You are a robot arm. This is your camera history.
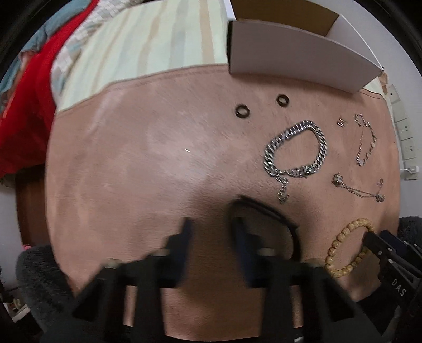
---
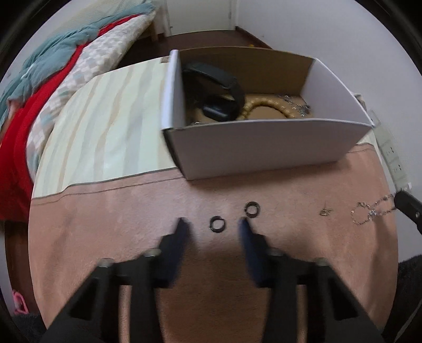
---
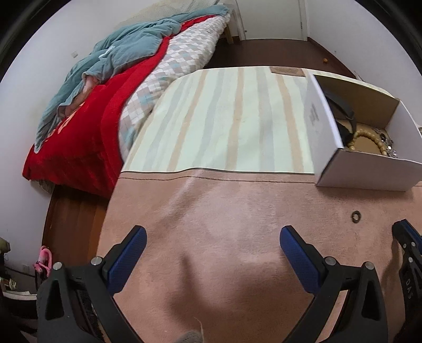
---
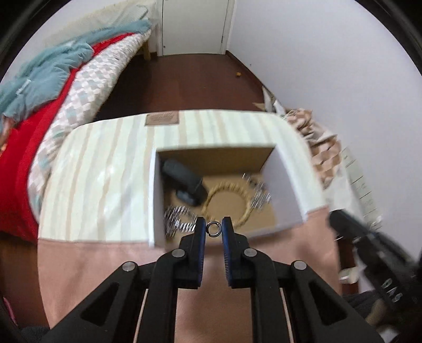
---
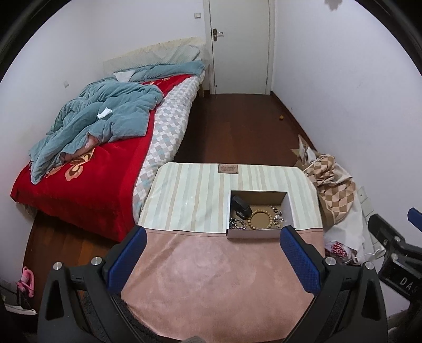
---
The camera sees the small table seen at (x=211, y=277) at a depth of 0.37 m.
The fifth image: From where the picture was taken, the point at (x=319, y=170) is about 0.76 m away.
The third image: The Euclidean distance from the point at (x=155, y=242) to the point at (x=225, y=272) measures 0.09 m.
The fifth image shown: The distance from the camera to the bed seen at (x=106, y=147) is 0.67 m.
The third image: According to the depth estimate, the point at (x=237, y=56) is 1.26 m from the camera.
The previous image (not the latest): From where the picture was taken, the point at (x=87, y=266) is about 0.17 m away.
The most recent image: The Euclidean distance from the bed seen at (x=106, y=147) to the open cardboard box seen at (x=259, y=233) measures 0.78 m.
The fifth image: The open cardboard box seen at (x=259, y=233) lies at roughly 0.40 m from the camera.
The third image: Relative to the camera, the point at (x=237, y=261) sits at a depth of 0.14 m.
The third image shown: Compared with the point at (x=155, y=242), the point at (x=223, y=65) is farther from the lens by 1.04 m.
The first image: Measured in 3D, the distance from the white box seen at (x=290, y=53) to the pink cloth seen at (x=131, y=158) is 0.18 m.
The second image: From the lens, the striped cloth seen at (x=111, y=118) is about 0.18 m away.
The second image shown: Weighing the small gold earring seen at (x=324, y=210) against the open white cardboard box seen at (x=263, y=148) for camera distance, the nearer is the open white cardboard box.
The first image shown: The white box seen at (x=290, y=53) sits 0.10 m from the camera.
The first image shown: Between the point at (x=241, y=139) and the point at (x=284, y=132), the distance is 0.04 m.
